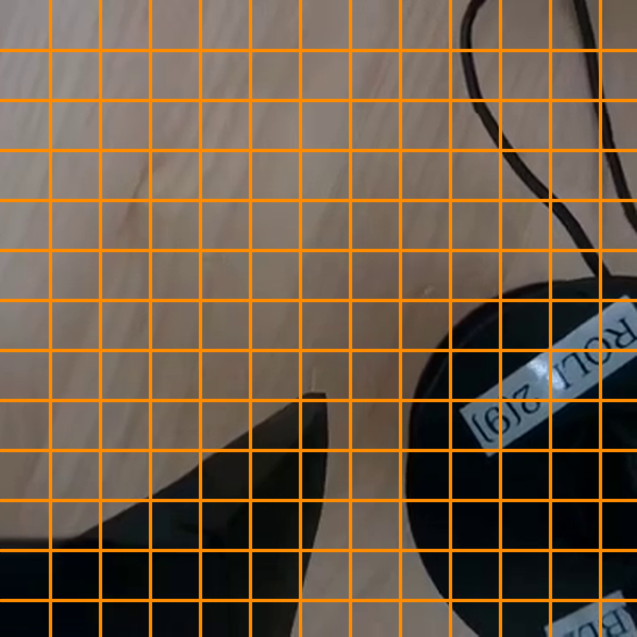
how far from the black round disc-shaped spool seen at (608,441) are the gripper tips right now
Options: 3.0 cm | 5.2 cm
3.0 cm
